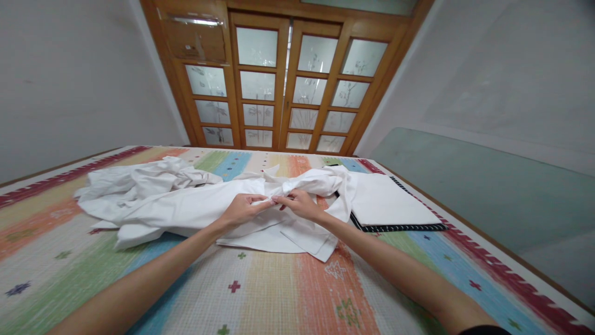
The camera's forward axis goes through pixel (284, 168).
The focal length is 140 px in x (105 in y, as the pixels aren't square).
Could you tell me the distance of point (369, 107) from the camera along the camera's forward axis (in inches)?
74.99

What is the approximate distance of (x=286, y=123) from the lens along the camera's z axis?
2058mm

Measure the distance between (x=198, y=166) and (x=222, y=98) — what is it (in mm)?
1716

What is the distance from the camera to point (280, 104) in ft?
6.150

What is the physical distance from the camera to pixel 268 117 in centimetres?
202.5

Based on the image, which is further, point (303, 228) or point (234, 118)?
point (234, 118)

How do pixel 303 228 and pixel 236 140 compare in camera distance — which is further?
pixel 236 140

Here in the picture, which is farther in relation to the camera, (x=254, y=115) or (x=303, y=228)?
(x=254, y=115)

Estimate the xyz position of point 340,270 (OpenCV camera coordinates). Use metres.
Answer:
(0.116, 0.283, 0.302)

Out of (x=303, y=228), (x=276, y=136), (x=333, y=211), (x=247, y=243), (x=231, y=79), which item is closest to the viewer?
(x=247, y=243)

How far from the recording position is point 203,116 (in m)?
1.951

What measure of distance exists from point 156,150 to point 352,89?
2.158 metres

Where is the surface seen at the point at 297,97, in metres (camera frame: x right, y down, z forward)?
(0.165, -1.209, 1.855)

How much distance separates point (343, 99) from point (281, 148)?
1.218 metres

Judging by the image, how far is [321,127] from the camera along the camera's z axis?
2.128m

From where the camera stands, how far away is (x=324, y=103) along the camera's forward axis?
1912mm

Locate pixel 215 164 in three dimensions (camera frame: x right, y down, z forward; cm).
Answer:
(-32.2, -2.3, 66.9)

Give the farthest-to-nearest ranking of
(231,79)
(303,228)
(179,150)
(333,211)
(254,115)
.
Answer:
(254,115) > (231,79) > (179,150) > (333,211) > (303,228)

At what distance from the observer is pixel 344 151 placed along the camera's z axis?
2381 mm

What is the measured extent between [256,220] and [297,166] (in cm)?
42.0

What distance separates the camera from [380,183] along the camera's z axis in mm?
567

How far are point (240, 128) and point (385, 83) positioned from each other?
1.969m

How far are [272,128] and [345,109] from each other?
3.485 ft
